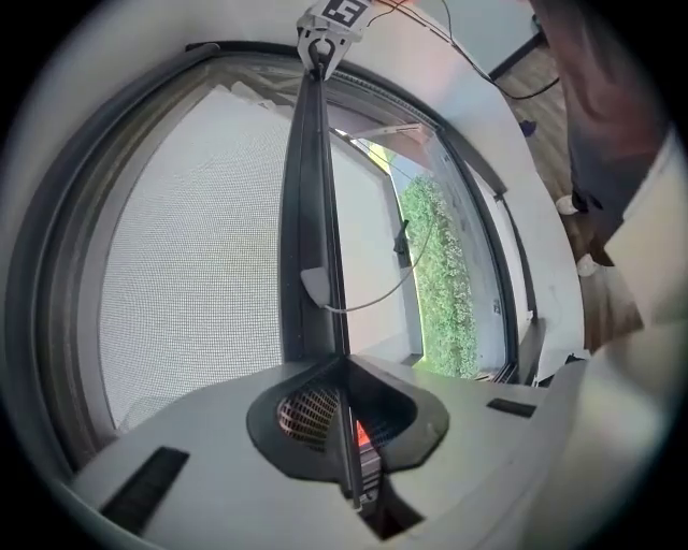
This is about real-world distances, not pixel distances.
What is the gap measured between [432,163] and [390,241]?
0.366 m

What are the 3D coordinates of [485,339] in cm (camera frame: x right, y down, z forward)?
(40.9, 19.2, 36.6)

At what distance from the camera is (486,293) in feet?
1.210

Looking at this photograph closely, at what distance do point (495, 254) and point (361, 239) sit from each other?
0.375 meters

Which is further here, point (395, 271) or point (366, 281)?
point (395, 271)

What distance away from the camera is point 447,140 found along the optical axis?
41.9 cm

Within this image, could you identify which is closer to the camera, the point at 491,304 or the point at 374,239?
the point at 491,304

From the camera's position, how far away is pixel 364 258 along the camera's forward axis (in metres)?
0.470

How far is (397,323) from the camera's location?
51.3 cm

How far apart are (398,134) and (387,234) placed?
422mm

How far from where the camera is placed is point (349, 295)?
393mm

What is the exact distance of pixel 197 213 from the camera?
203 millimetres

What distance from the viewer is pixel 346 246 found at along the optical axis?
42.9cm

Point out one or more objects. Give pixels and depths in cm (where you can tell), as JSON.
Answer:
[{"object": "dark bar", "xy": [312, 215]}, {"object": "insect screen", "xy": [194, 269], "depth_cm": 19.1}, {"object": "thin cord", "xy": [378, 300]}]

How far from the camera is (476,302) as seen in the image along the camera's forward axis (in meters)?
0.405

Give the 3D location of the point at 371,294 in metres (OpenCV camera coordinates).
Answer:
(0.076, 0.058, 0.452)

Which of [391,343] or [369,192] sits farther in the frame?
[369,192]

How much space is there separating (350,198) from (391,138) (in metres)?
0.369
